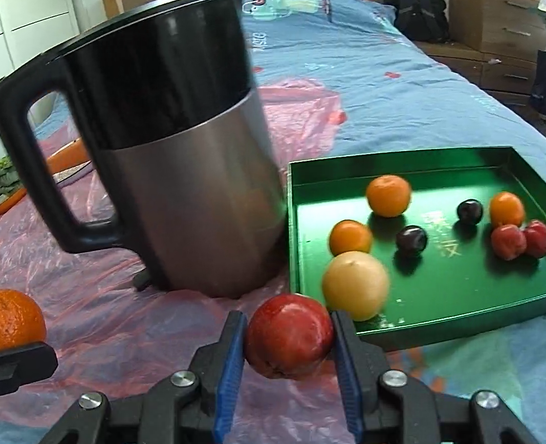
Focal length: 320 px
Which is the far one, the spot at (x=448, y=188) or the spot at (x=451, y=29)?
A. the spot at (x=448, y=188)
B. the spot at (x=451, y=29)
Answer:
B. the spot at (x=451, y=29)
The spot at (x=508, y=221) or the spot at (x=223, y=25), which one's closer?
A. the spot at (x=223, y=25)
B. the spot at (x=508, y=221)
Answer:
A. the spot at (x=223, y=25)
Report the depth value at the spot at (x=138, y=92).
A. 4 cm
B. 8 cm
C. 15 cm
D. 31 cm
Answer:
C. 15 cm
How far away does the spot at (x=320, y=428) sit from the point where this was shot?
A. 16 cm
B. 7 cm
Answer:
A. 16 cm
